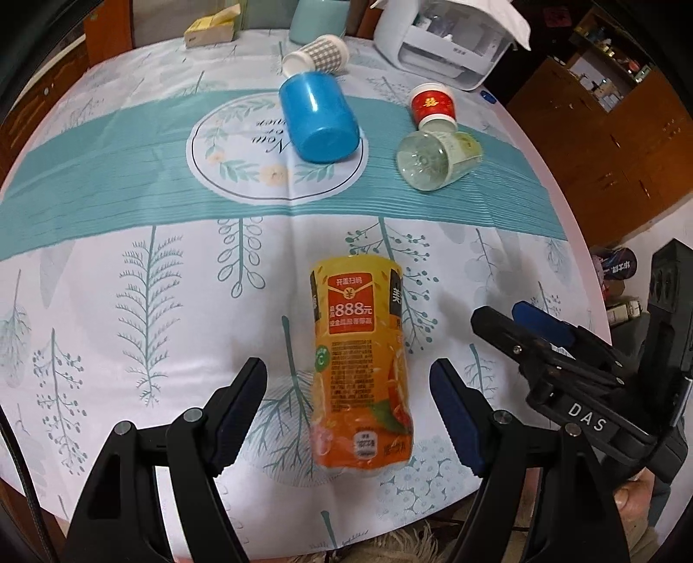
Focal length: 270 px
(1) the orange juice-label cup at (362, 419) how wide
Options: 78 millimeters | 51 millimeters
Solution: 51 millimeters
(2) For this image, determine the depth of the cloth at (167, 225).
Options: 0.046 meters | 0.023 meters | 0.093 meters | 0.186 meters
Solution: 0.186 meters
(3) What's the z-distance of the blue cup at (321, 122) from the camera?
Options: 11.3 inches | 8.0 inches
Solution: 8.0 inches
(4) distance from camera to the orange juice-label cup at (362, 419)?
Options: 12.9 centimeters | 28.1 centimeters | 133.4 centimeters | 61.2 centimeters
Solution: 12.9 centimeters
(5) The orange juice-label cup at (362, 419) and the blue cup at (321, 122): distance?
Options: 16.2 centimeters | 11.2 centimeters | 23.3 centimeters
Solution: 23.3 centimeters
